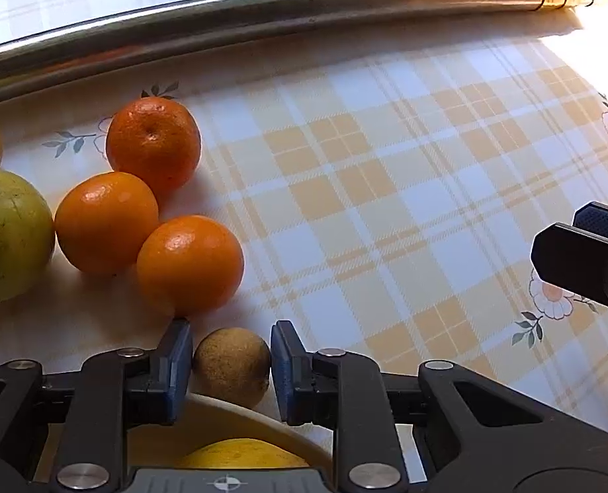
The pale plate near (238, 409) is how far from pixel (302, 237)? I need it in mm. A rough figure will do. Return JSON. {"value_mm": 90}
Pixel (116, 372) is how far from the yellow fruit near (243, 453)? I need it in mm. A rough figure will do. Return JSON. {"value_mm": 52}
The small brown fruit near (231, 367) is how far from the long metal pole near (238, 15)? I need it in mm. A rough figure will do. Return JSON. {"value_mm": 177}
